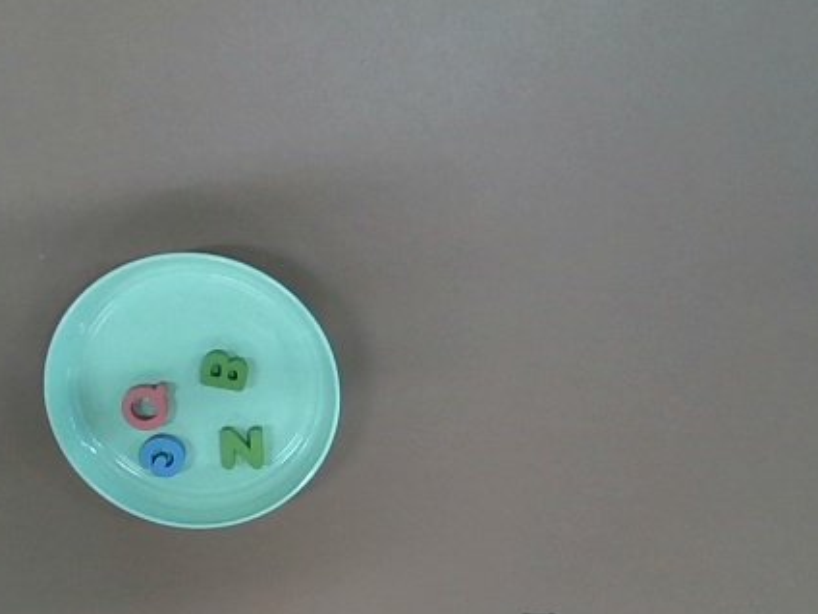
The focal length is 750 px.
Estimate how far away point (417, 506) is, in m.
0.562
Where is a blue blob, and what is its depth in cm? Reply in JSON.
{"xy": [163, 456], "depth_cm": 53.2}
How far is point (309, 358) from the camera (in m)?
0.513
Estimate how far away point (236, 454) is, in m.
0.537
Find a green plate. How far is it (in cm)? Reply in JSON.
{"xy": [145, 325], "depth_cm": 50.7}
